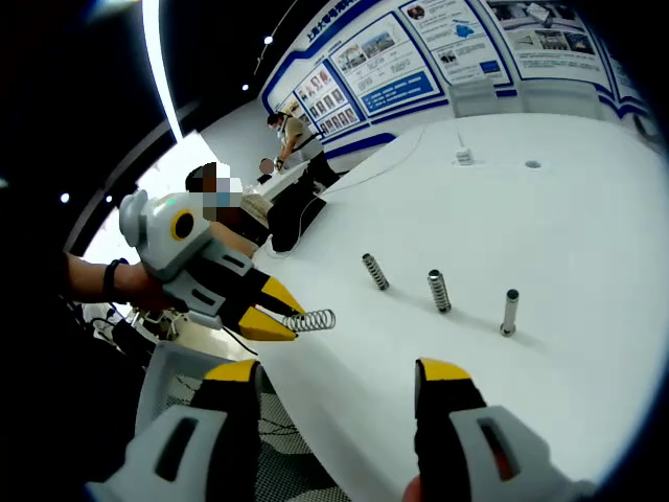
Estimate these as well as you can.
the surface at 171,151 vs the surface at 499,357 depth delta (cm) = 277
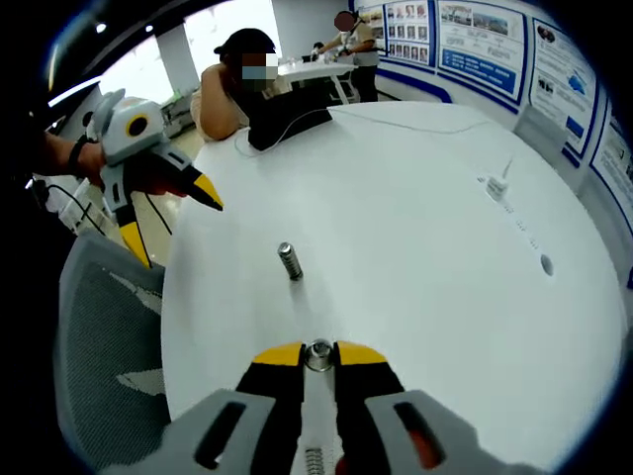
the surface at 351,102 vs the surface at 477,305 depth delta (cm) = 169
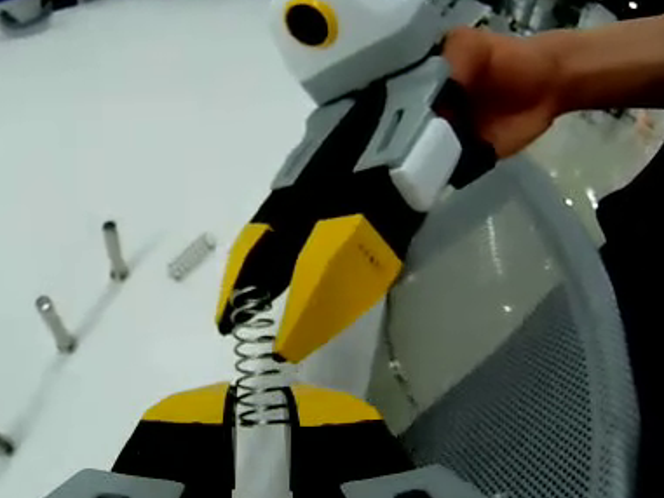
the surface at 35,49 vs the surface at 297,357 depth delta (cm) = 44
